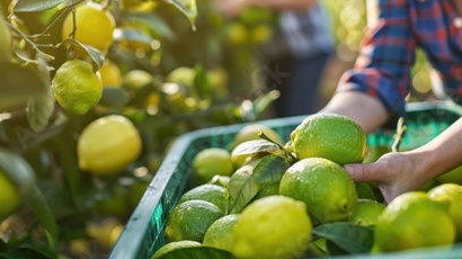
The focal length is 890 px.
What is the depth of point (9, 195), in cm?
88.6
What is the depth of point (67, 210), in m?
1.32
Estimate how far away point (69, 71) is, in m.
1.04
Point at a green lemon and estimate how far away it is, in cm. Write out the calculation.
Position in the image: (330, 139)
Endpoints: (291, 133), (366, 144)
Span in pixels = sqrt((366 - 291)**2 + (144 - 133)**2) = 76 px
Actual span ~ 9.3 cm
Depth = focal length * actual span / span in pixels = 890 * 9.3 / 76 = 108.9 cm
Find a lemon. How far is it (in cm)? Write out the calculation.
Position in the image: (414, 224)
Endpoints: (374, 230), (451, 219)
Span in pixels = sqrt((451 - 374)**2 + (230 - 219)**2) = 78 px
Actual span ~ 7.9 cm
Depth = focal length * actual span / span in pixels = 890 * 7.9 / 78 = 90.1 cm
